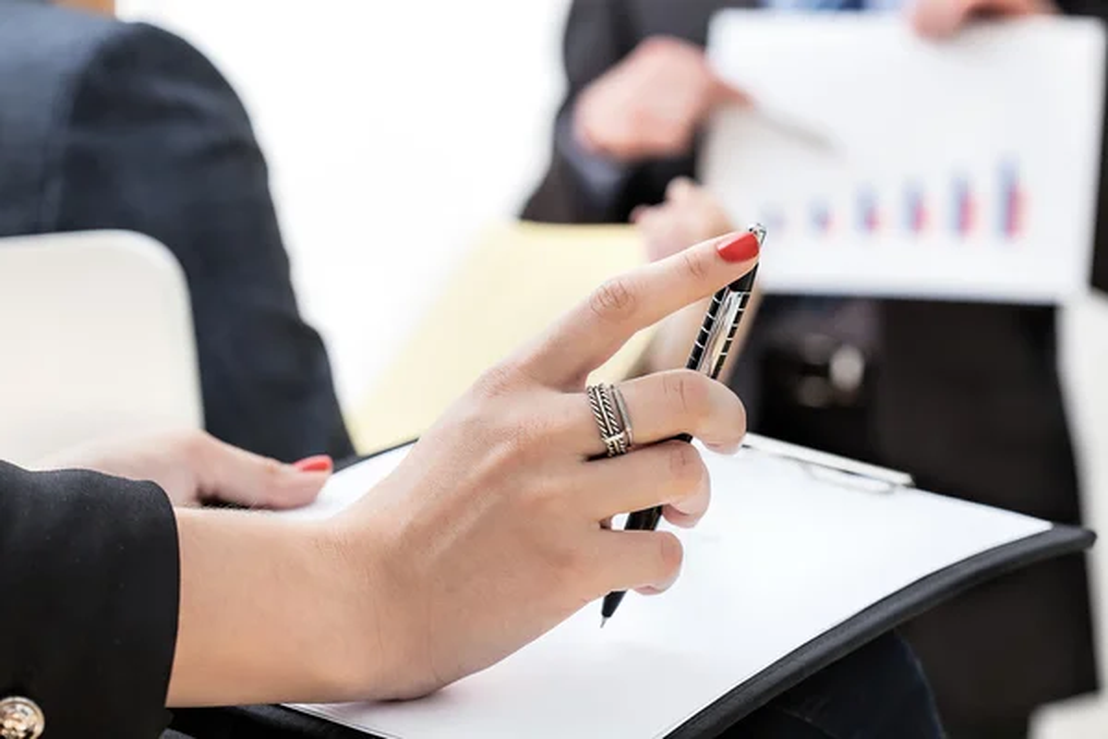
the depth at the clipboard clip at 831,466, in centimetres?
About 96.8 cm.

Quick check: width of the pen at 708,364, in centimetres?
About 1.2 cm.

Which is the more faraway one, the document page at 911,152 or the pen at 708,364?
The document page.

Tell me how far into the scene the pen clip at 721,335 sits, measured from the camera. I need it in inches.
About 32.6 in.

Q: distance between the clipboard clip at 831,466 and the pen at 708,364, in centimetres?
About 15.9 cm.

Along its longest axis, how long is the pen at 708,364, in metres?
About 0.158 m.

